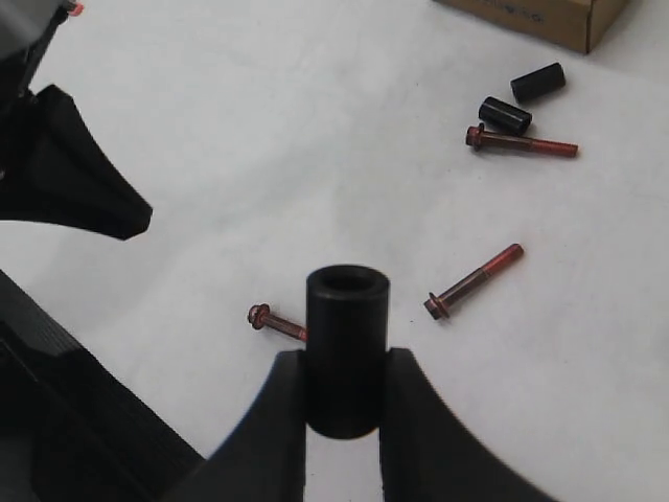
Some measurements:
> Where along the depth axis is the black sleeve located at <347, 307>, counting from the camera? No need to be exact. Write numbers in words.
four inches
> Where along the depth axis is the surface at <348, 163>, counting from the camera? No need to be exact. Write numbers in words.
seventeen inches
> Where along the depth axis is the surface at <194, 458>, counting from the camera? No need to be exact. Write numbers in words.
fifteen inches
